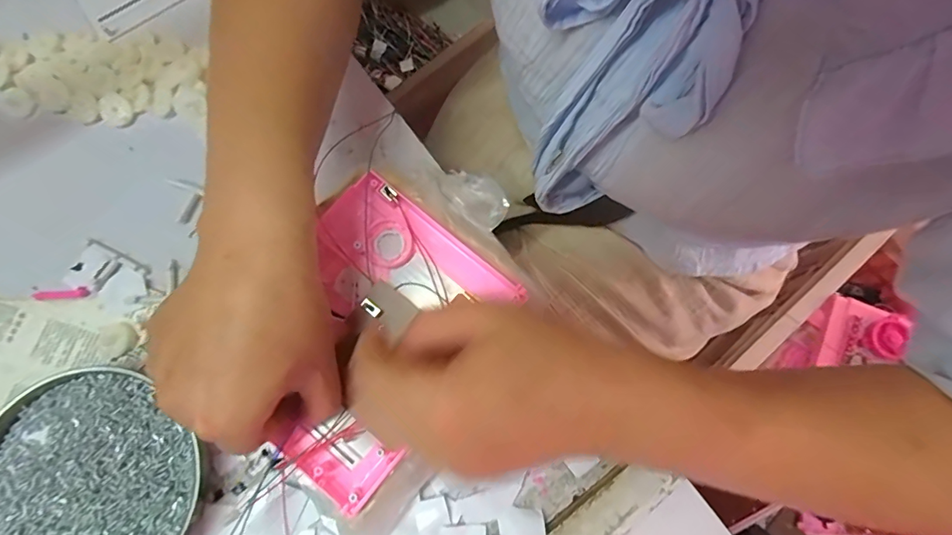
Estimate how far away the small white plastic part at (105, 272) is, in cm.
32.6
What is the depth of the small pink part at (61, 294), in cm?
32.5
